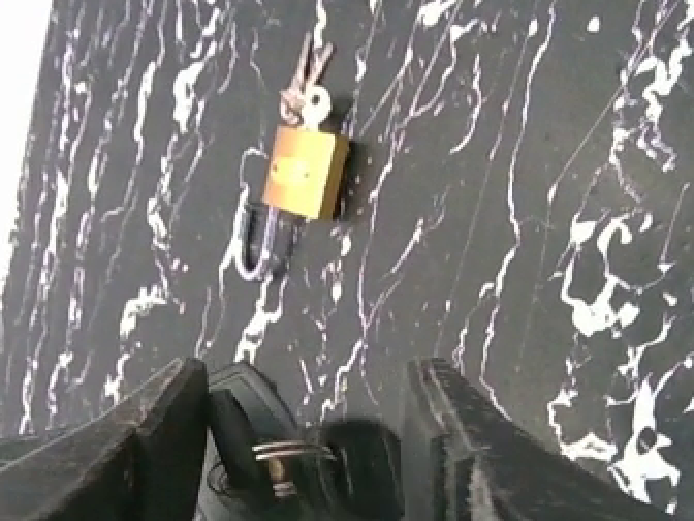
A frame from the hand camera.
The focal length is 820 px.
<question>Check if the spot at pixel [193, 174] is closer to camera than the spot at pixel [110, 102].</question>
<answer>yes</answer>
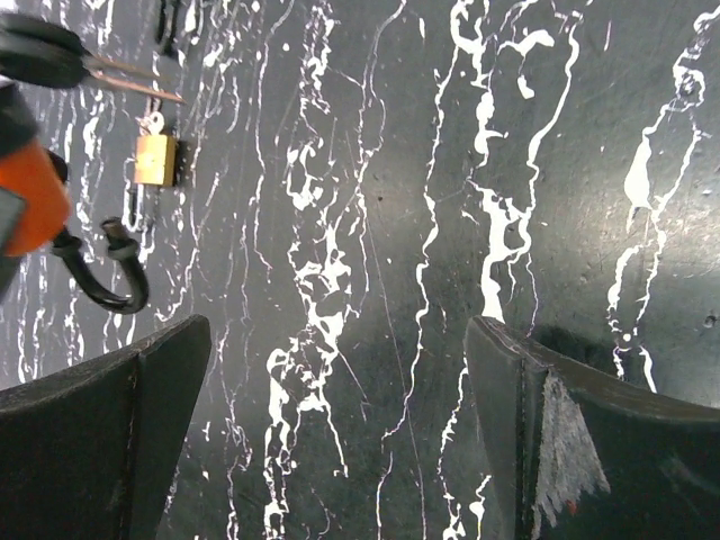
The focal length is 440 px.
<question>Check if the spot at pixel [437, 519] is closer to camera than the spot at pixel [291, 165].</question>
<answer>yes</answer>
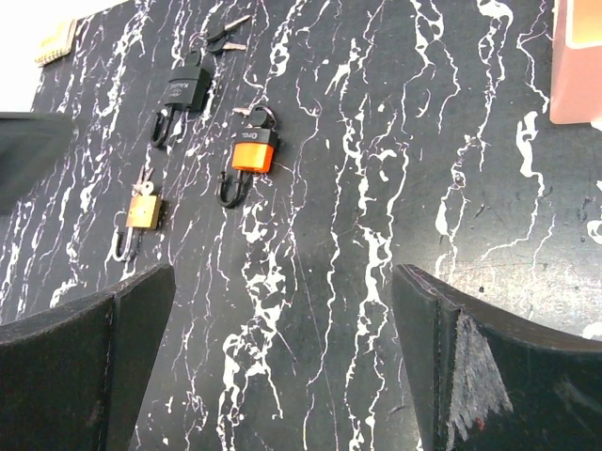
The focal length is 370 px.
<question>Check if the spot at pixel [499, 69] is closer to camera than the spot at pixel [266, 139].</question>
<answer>yes</answer>
